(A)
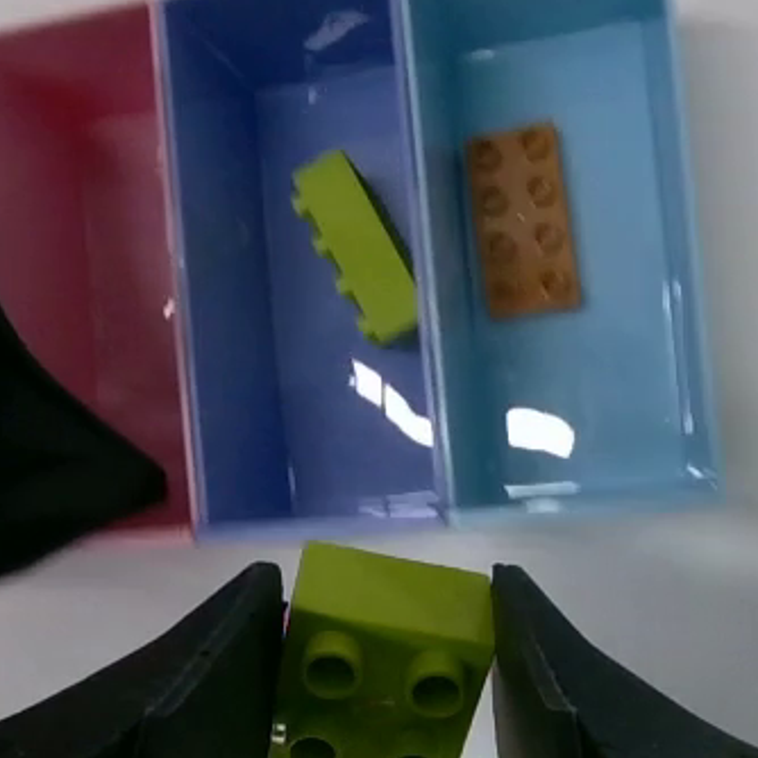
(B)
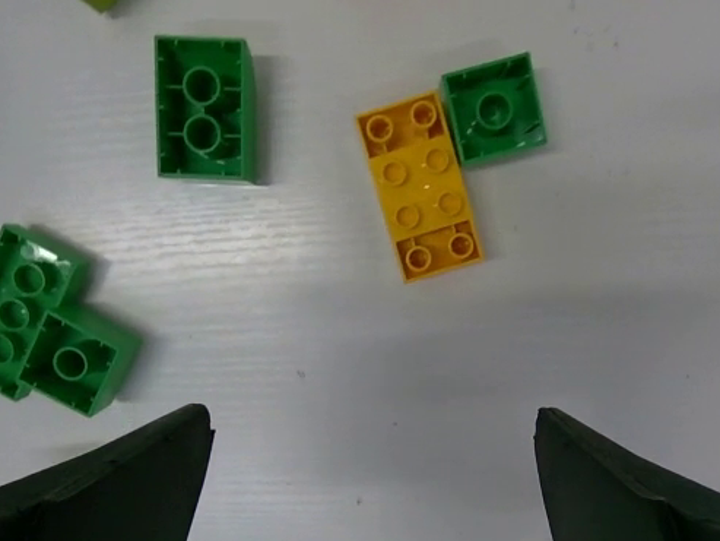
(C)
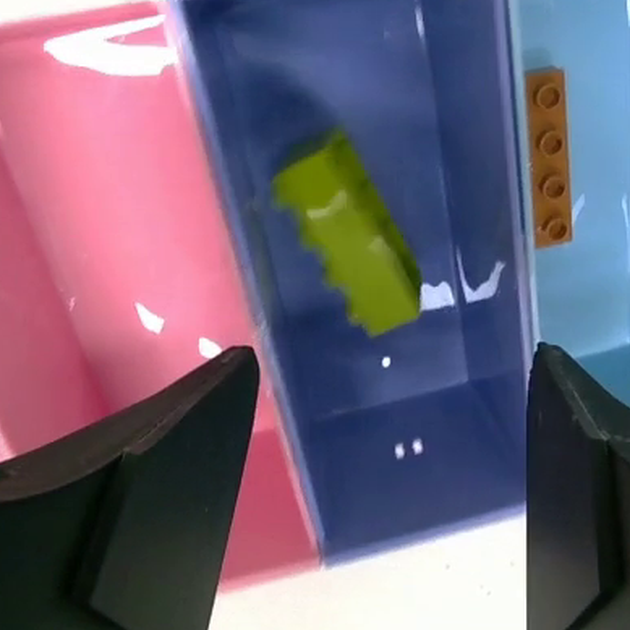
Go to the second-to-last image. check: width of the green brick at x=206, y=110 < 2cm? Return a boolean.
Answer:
false
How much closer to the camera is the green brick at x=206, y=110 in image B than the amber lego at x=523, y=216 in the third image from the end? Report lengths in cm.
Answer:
9.8
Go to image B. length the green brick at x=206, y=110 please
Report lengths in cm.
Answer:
4.7
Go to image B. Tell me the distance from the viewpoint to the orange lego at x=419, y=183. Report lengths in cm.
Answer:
20.8
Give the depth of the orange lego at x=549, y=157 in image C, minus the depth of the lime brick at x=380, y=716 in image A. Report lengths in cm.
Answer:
8.8
